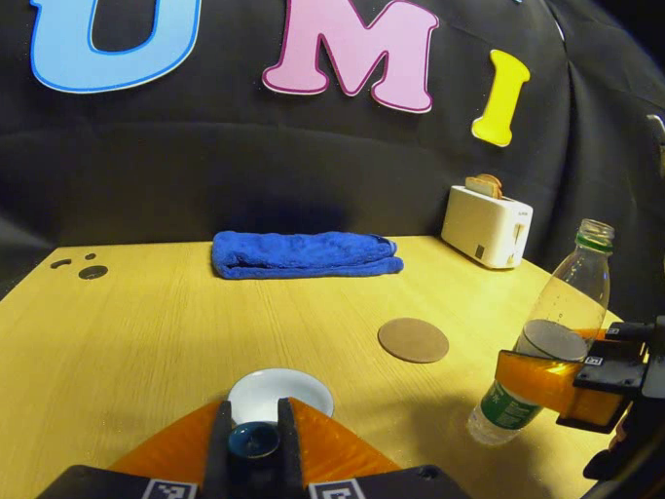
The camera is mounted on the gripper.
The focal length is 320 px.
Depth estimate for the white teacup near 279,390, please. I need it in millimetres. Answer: It's roughly 241 mm from the lens.
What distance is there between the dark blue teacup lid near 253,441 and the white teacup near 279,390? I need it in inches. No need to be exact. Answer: The distance is about 6 in.
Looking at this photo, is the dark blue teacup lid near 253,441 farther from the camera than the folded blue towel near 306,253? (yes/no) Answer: No
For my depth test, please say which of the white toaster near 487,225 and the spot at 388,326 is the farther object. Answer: The white toaster near 487,225, by depth.
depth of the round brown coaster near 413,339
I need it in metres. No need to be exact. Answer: Roughly 0.39 m.
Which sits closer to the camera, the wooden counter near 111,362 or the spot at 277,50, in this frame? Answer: That's the wooden counter near 111,362.
